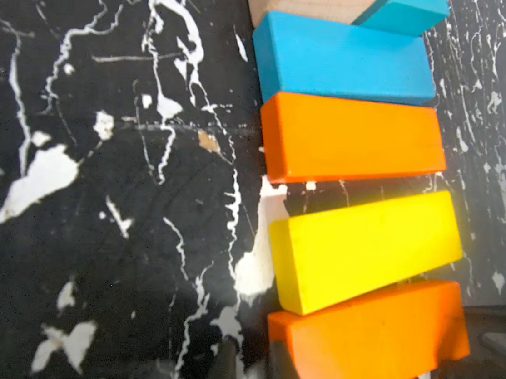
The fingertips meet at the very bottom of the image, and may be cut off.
How close are the fingertips to the yellow block at 343,252, distance-wise? Answer: It measures 1.7 inches.
Distance from the end of the fingers to the orange block at 379,338, please. Answer: 1.8 inches from the fingertips.
